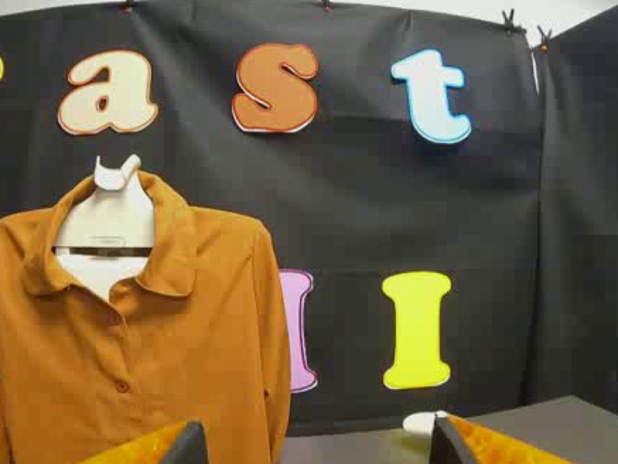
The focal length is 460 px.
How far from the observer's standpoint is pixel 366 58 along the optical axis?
108.1 centimetres

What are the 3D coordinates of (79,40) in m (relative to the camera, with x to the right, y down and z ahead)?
(-0.567, -0.539, 0.948)

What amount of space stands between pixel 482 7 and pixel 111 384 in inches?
56.76

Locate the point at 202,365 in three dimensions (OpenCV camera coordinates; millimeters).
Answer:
(-131, 188, 538)

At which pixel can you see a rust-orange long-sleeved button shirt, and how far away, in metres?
(126,347), 0.527 metres

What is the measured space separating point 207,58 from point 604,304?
1.19 m

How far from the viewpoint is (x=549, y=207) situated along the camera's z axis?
1121 mm

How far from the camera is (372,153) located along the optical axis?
3.498ft

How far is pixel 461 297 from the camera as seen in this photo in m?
1.09

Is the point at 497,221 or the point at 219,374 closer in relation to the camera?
the point at 219,374

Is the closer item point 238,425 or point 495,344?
point 238,425

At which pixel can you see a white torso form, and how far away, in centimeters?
[108, 218], 56.6 centimeters

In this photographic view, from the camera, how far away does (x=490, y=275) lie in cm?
110.5

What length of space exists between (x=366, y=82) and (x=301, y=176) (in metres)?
0.32

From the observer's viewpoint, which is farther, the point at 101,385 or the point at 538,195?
the point at 538,195

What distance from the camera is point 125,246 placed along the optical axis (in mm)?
555

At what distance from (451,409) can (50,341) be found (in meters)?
0.96

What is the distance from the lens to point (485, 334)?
3.594 feet

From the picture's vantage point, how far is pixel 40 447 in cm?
47.6
